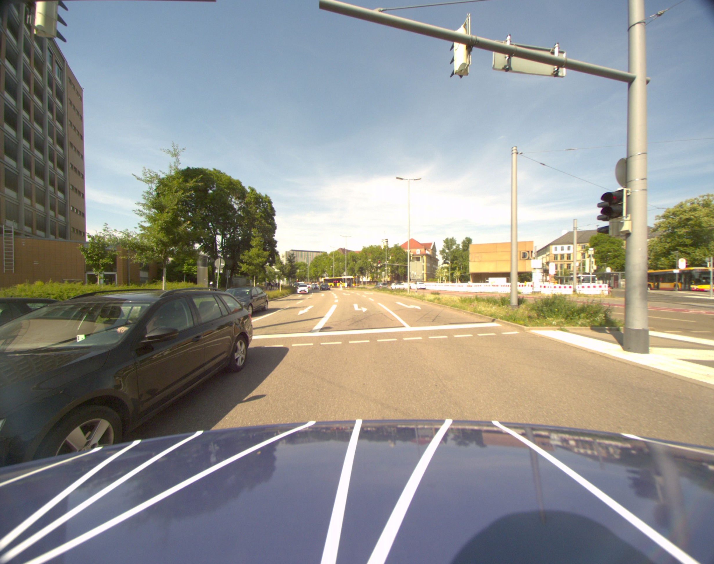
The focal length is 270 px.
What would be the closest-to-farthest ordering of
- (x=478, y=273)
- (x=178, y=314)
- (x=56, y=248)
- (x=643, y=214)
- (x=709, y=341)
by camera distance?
1. (x=178, y=314)
2. (x=643, y=214)
3. (x=709, y=341)
4. (x=56, y=248)
5. (x=478, y=273)

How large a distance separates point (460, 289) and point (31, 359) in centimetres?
4211

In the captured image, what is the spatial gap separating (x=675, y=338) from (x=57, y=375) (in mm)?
12622

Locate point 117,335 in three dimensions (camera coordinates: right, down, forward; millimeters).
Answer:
(-3094, 689, 3454)

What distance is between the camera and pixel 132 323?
10.1 ft

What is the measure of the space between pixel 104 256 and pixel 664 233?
105133 millimetres

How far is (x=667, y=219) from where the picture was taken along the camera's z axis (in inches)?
2397

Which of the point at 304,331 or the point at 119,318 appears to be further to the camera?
the point at 304,331

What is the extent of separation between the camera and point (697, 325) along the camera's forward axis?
9.14 meters

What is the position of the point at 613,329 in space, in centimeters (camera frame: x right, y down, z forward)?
(787, 146, 800)

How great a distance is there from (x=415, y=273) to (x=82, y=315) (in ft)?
78.4

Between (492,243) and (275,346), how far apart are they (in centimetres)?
4366

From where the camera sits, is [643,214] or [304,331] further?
[304,331]

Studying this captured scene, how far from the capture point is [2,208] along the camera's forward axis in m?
29.5

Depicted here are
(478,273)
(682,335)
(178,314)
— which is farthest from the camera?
(478,273)

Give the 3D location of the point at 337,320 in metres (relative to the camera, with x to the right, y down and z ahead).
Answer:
(-0.84, 1.67, 11.50)

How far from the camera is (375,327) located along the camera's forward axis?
9.44m

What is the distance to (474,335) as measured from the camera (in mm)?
7619

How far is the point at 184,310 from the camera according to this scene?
3657 mm

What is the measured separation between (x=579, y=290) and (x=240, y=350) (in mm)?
32871

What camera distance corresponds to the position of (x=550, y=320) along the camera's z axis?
28.0 feet

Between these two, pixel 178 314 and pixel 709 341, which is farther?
pixel 709 341

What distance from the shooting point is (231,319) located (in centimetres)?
474
